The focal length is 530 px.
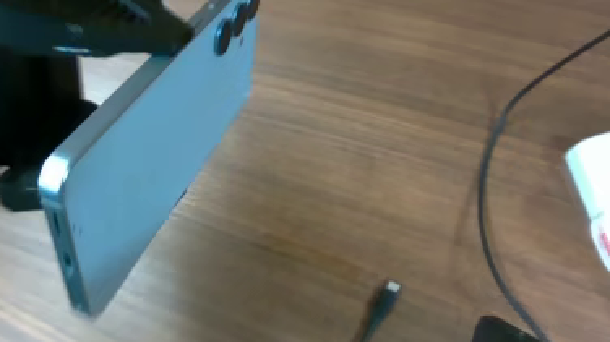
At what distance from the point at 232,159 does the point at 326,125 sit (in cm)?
8.9

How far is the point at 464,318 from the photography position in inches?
16.53

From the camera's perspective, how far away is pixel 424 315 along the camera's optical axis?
422 millimetres

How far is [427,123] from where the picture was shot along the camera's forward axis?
47.2cm

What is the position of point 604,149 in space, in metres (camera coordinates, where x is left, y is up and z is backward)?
(-0.216, 0.017, -0.426)

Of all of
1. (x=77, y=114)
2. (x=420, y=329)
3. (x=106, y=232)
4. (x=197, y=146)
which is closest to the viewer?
(x=106, y=232)

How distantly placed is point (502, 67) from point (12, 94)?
1.336 ft

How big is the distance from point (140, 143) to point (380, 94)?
0.35 m

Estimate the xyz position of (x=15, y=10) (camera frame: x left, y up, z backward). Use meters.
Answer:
(0.094, 0.052, -0.155)

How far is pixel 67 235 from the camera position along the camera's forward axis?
138mm

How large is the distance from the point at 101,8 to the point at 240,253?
0.30 m

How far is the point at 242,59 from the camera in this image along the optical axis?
23.9 cm

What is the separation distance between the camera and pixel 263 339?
422 mm

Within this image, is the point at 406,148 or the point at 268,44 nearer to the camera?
the point at 406,148

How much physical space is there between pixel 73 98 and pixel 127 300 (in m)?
0.25

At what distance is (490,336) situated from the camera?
0.10m

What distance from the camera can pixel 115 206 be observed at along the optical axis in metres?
0.16

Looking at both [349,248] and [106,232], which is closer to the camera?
[106,232]

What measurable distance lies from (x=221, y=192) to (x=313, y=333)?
14.0cm

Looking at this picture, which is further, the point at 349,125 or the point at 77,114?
the point at 349,125

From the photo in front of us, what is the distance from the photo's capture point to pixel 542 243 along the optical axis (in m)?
0.43

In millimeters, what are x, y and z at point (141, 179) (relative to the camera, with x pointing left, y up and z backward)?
(55, -3, -172)

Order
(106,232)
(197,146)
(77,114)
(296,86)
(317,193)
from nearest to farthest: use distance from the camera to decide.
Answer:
(106,232) → (197,146) → (77,114) → (317,193) → (296,86)
